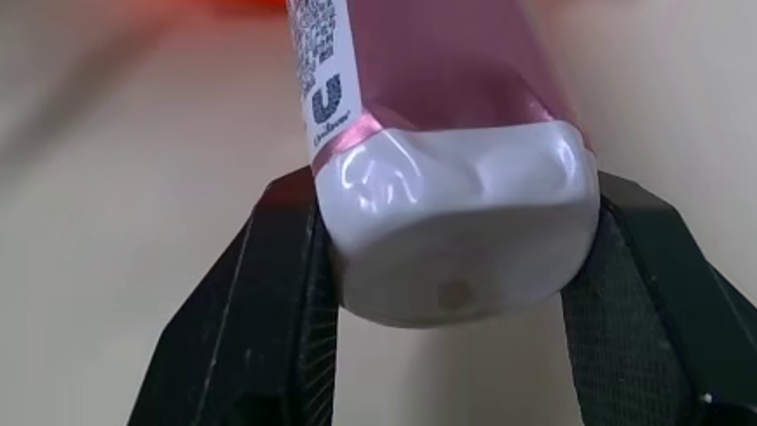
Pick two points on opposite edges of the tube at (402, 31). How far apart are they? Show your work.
Real size ~ 3.2 cm
Endpoints: (298, 57), (527, 2)
Size in the image = sqrt((527 - 298)**2 + (57 - 2)**2) = 236 px
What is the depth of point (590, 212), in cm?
7.4
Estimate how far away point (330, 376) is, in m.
0.07
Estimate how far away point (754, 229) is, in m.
0.13
